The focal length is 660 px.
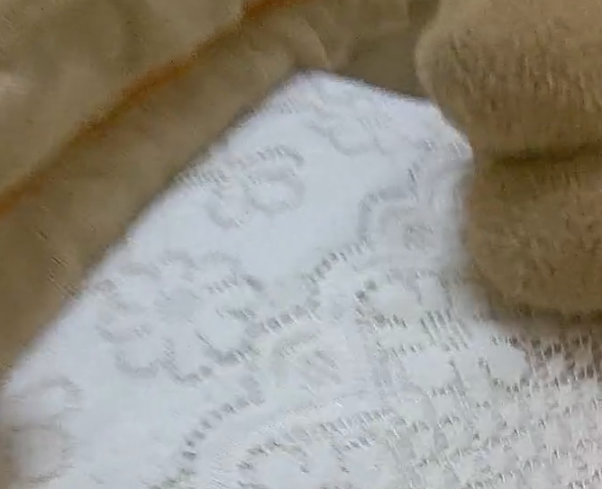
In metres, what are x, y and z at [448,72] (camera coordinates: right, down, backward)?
(0.042, -0.052, -0.193)

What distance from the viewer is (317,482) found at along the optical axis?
194 millimetres

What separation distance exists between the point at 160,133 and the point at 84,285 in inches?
2.93

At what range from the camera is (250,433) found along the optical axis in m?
0.204

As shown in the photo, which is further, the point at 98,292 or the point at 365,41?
the point at 365,41

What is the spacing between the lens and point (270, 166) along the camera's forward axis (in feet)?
0.973

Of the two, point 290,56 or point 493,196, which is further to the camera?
point 290,56

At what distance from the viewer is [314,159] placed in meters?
0.300

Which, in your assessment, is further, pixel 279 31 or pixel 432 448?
pixel 279 31

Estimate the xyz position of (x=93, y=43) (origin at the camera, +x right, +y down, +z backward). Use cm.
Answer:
(-7.7, -7.9, -24.2)

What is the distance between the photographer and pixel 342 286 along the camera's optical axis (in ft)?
0.809

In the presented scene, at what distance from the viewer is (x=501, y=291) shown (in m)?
0.228

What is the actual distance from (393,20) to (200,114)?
0.621 feet

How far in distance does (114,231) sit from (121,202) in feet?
0.041

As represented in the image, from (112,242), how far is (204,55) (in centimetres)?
9.9

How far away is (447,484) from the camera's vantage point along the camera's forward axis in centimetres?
19.4

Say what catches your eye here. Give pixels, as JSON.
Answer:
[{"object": "white lace cover", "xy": [294, 353]}]

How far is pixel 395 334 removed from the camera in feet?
0.762
